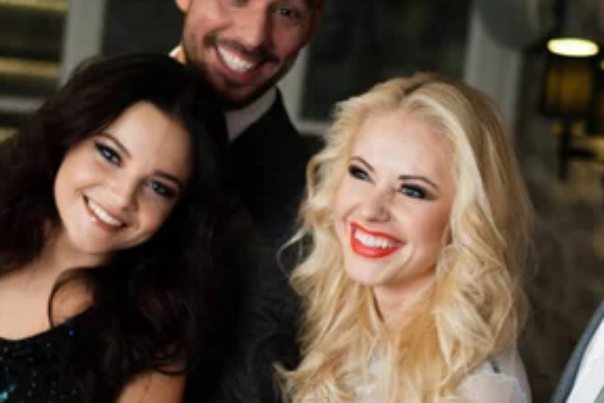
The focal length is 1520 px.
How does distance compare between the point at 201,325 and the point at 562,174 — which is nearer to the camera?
the point at 201,325

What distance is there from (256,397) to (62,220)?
455 millimetres

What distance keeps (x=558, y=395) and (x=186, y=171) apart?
72 centimetres

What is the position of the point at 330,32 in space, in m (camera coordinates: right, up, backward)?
(0.11, 0.62, -5.66)

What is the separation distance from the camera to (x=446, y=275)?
2.43m

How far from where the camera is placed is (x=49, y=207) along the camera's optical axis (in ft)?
8.80

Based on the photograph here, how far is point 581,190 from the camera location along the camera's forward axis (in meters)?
5.07

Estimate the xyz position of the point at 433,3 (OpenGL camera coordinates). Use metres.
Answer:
(0.49, 0.74, -5.74)

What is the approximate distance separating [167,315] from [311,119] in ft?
10.5

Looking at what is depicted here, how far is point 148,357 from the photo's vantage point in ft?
8.24

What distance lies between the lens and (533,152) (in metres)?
5.55

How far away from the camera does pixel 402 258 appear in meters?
2.41

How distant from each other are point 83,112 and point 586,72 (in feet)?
8.67

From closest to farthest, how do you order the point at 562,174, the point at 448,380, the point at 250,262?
1. the point at 448,380
2. the point at 250,262
3. the point at 562,174

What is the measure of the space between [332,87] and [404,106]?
10.7 feet

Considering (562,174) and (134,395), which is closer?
(134,395)

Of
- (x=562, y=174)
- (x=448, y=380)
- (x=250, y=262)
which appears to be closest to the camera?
(x=448, y=380)

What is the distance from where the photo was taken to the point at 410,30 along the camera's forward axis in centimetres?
573

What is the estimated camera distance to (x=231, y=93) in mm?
3007

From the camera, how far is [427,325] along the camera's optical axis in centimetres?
241

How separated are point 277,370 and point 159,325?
23cm

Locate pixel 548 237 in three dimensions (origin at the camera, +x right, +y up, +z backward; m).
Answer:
(0.87, -0.13, -5.36)
